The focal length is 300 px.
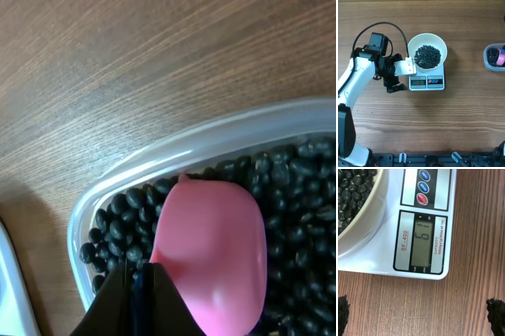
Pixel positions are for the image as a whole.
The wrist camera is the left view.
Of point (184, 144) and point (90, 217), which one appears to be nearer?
point (184, 144)

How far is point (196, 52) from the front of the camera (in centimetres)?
18.3

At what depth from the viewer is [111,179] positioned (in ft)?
0.46

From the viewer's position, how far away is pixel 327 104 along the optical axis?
9.4cm

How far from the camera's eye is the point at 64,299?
0.28 meters

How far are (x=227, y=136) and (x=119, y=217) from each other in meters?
0.07

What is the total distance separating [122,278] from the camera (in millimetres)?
79

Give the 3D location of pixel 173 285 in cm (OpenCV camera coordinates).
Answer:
(0.1, 3.0, 7.7)

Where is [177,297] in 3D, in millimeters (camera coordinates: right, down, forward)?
(2, 30, 71)

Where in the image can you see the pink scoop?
(208, 247)

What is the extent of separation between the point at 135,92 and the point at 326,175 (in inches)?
5.06

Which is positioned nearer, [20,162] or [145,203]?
[145,203]

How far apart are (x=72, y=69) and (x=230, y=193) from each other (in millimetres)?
168

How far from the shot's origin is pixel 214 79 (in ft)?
0.59

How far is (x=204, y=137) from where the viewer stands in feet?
0.38

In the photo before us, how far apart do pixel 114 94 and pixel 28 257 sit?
0.656ft

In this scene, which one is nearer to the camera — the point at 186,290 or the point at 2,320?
the point at 186,290

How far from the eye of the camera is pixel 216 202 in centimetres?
13.2
